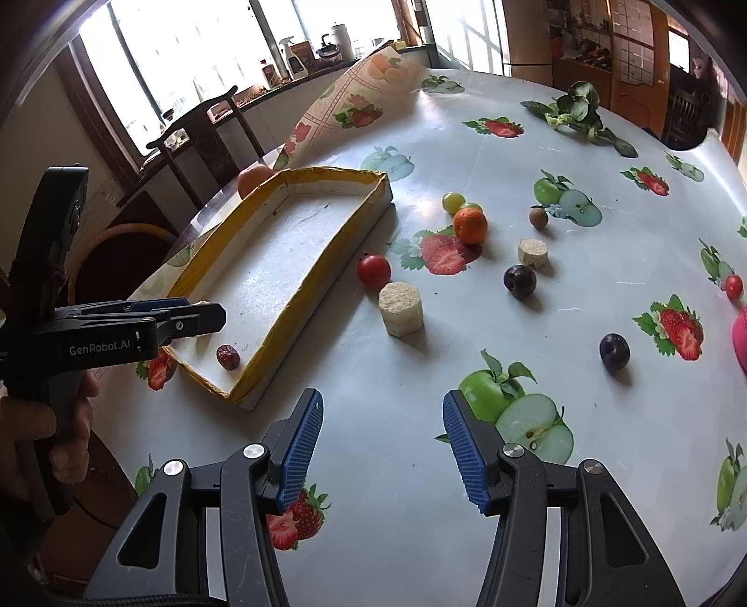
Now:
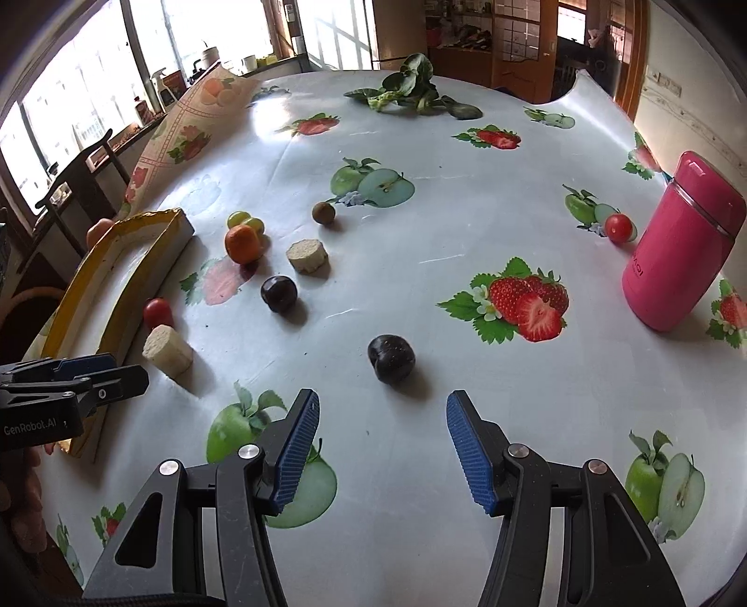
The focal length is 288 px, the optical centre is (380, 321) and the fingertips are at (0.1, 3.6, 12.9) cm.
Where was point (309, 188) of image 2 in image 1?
[514, 189]
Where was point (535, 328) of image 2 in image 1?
[686, 350]
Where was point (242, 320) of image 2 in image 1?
[477, 295]
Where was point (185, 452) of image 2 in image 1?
[421, 410]
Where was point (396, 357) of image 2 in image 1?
[624, 351]
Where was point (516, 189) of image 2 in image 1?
[669, 235]
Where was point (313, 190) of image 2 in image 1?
[518, 193]
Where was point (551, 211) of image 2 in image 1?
[692, 262]
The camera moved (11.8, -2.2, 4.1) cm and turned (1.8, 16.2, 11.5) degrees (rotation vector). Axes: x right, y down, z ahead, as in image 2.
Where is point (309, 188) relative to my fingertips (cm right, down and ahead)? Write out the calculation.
In image 1: (514, 189)
Lens distortion: too large to triangulate
Estimated depth ≈ 28.7 cm
Right of the camera ≈ -7.9 cm
Down from the camera ≈ -14.7 cm
Offset = (right, down, depth) − fingertips = (-7.9, -14.7, 28.7) − (0.1, 3.6, 12.9) = (-8.0, -18.3, 15.8) cm
Between the fingers? no
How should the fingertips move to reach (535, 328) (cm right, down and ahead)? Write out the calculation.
In image 1: (686, 350)
Lens distortion: too large to triangulate
Estimated depth ≈ 16.8 cm
Right of the camera ≈ 10.0 cm
Down from the camera ≈ 0.4 cm
Offset = (right, down, depth) − fingertips = (10.0, 0.4, 16.8) − (0.1, 3.6, 12.9) = (9.9, -3.2, 3.9) cm
Between the fingers? no
